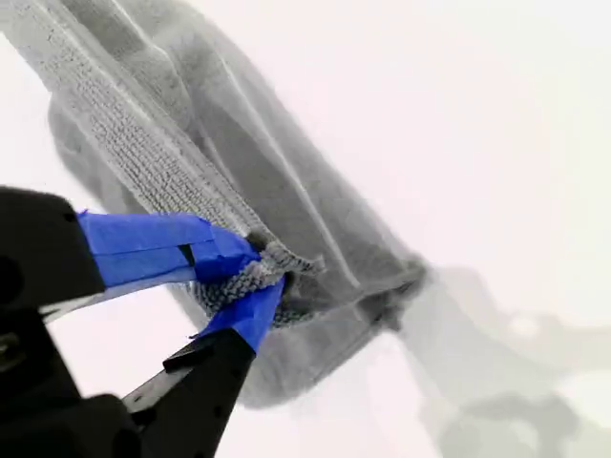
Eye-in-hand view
Q1. Length of the straight line joining the surface at x=473, y=99 and the surface at x=501, y=402? Roughly is fine.
A1. approximately 13 cm

Q2. Would the surface at x=82, y=340 be more than 60 cm from the camera in this shot?
A2. no

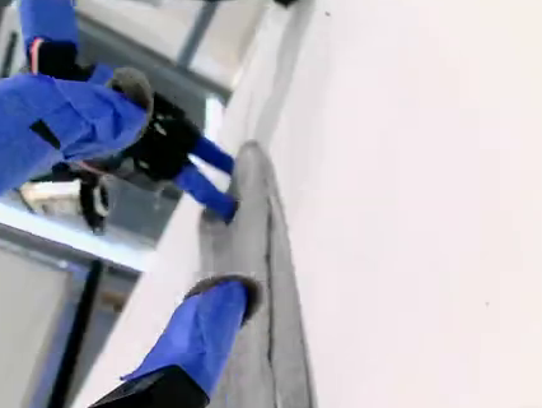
Q3. Length of the straight line joining the surface at x=294, y=341 and the towel at x=270, y=347? Roughly is fine.
A3. approximately 3 cm

Q4. Would the towel at x=270, y=347 be more than 60 cm from the camera in this shot?
A4. no

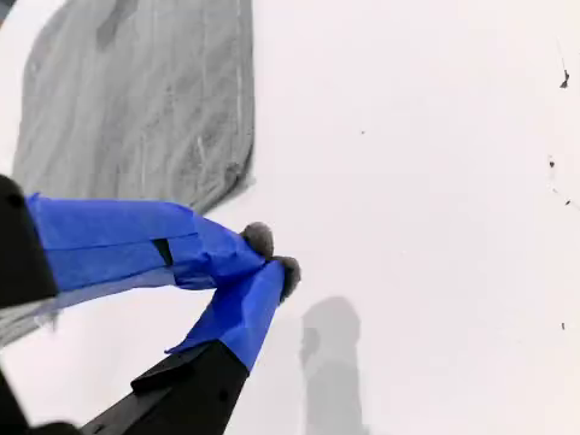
Q5. Length of the straight line joining the towel at x=144, y=80 and the surface at x=116, y=174? Roughly is fine.
A5. approximately 5 cm

Q6. Would the towel at x=144, y=80 be more than 50 cm from the camera in this shot?
A6. no

